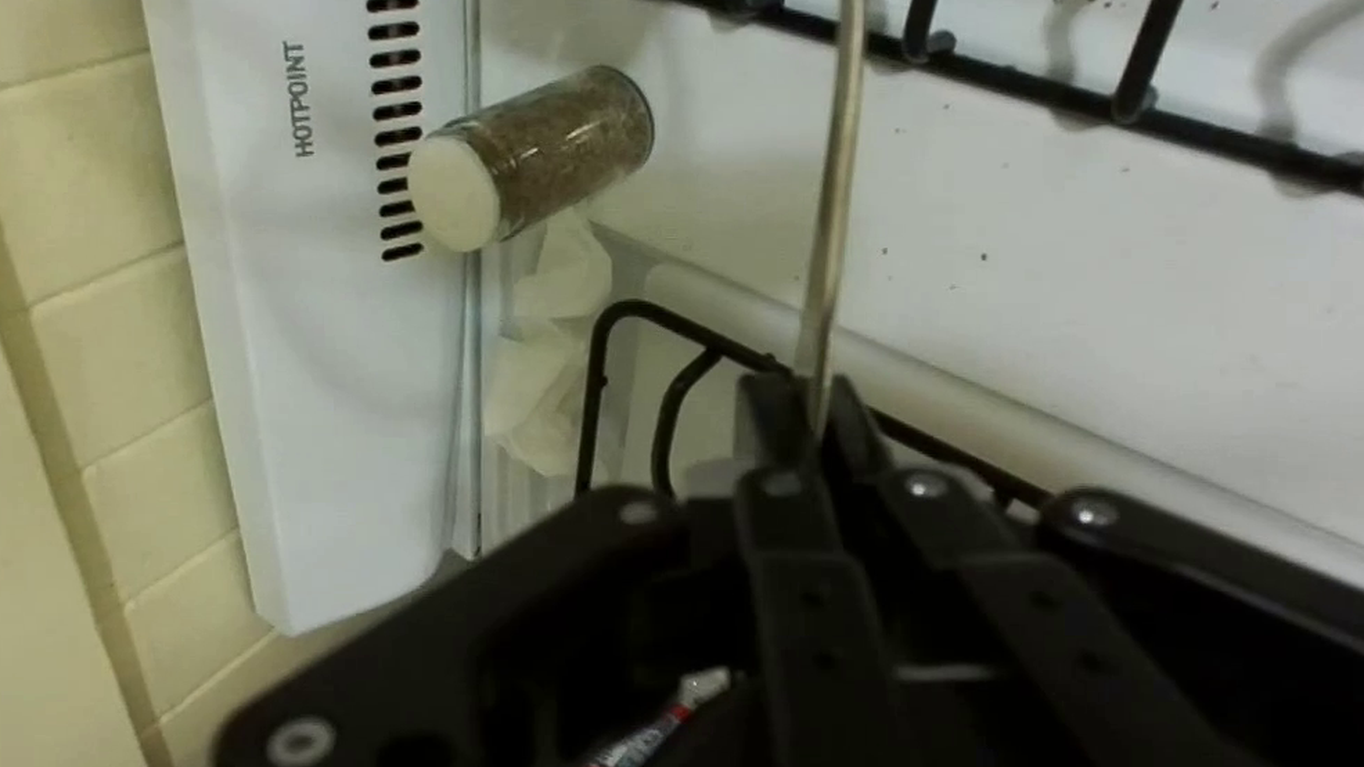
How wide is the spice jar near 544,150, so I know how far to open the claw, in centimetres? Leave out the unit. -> 4.1
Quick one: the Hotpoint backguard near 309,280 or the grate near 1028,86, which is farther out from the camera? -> Hotpoint backguard
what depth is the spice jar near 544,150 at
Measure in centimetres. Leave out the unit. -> 33.1
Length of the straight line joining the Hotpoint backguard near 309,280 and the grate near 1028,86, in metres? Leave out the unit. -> 0.276
